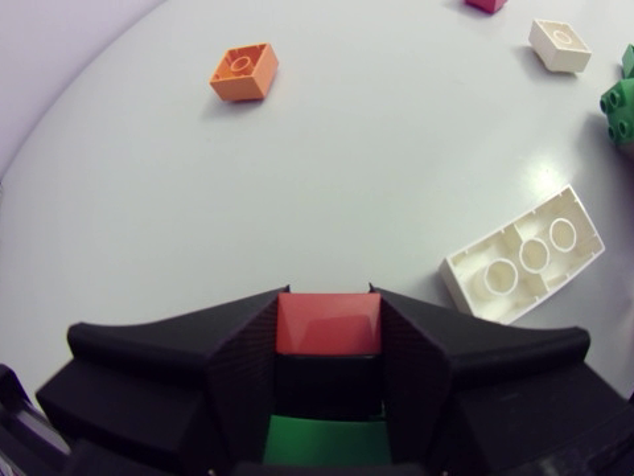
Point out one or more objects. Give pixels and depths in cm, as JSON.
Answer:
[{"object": "red brick", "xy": [329, 325], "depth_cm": 8.8}]

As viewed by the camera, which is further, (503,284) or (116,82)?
(116,82)

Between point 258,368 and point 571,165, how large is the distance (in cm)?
16.2

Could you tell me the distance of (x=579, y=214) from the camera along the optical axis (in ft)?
0.275

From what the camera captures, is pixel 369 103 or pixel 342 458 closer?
pixel 342 458

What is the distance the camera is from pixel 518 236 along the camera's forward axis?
0.093 metres

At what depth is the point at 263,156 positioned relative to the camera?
6.04 inches

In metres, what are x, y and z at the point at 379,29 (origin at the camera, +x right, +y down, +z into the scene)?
(0.042, -0.139, 0.163)

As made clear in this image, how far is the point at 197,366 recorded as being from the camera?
1.61 inches

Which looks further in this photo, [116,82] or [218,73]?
[116,82]

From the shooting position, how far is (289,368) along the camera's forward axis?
8.9 cm

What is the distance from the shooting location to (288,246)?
0.442 ft

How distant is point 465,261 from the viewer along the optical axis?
0.112m

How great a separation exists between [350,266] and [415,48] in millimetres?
138

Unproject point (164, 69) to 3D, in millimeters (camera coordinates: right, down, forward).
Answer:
(-143, -151, 218)

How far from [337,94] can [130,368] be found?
6.23 inches

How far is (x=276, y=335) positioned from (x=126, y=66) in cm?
34.7

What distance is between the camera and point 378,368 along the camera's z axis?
84mm
